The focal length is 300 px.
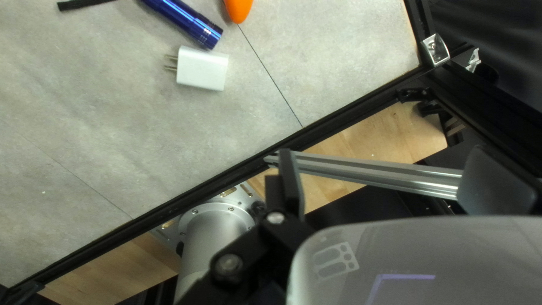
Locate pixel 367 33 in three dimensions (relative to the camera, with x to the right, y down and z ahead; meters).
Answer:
(0.111, -0.136, 0.341)

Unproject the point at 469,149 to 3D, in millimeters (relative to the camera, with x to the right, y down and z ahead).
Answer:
(300, -8, 457)

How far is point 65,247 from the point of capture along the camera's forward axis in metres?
0.50

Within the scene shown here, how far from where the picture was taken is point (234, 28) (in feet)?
1.08

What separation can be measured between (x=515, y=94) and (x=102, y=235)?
2.007 ft

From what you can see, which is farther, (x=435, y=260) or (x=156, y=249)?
(x=156, y=249)

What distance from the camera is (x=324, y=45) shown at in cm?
34.5

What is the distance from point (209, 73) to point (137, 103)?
107mm

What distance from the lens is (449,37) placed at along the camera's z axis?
13.78 inches

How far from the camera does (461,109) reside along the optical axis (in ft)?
0.96

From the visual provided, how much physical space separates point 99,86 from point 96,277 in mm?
379

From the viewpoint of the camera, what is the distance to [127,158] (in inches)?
16.21

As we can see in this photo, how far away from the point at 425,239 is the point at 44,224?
0.56 m

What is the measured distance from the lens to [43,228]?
473mm

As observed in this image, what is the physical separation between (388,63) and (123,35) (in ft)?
0.98

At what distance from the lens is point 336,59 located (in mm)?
355

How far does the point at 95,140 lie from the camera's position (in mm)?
393

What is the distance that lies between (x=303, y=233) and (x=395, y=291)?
0.04m

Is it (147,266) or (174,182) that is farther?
(147,266)

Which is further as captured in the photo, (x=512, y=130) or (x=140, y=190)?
(x=140, y=190)

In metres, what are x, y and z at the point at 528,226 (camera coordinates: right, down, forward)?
(0.068, 0.019, 0.079)

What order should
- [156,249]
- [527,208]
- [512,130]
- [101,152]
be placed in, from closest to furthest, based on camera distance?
[527,208] < [512,130] < [101,152] < [156,249]

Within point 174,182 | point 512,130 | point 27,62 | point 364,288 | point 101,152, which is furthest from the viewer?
point 174,182
